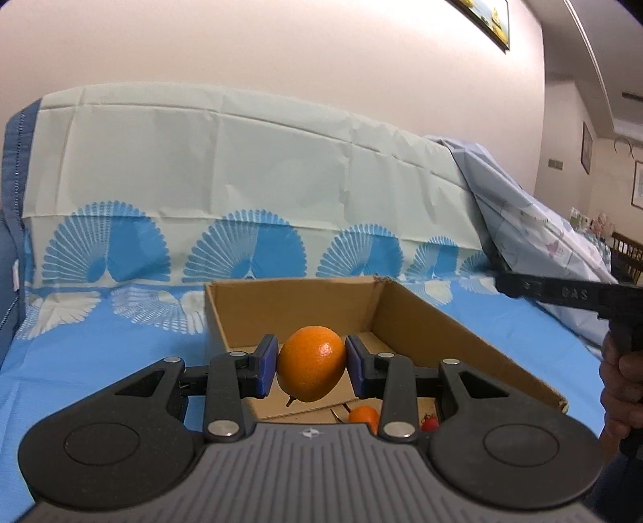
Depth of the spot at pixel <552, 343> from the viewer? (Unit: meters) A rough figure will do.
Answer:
I'd say 0.58 meters.
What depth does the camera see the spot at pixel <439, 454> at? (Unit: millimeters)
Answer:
Looks like 49 millimeters.
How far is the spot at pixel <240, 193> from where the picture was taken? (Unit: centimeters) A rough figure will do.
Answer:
About 59 centimeters from the camera.
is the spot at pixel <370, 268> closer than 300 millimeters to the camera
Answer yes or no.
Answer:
no
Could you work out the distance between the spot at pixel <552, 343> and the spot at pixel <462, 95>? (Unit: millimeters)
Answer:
Around 1047 millimeters, point to point.
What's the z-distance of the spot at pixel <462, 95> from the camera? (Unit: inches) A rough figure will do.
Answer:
The camera is 40 inches from the spot at pixel <462, 95>.
